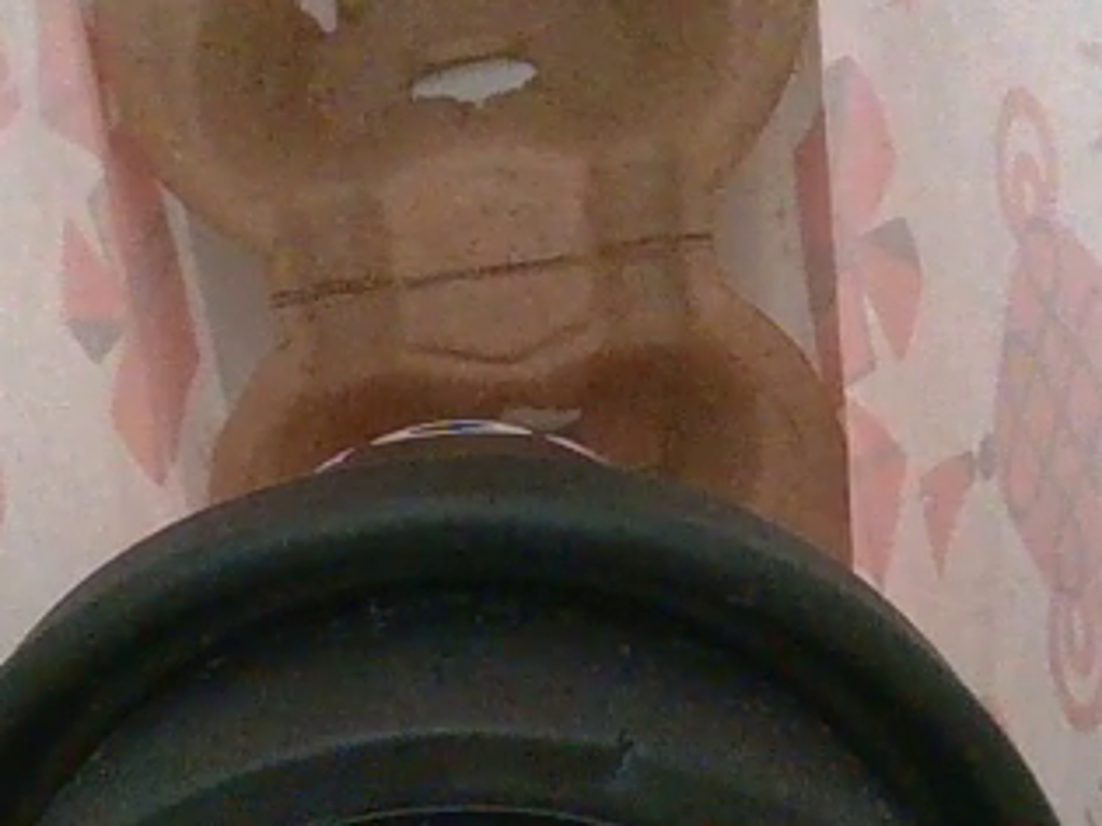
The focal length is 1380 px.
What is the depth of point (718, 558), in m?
0.084
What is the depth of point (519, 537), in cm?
8.3
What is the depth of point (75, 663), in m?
0.085
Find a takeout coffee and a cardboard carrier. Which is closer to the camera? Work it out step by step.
Takeout coffee: pixel (477, 789), depth ≈ 7.0 cm
Cardboard carrier: pixel (477, 124), depth ≈ 21.9 cm
Depths: 7.0 < 21.9
Answer: takeout coffee
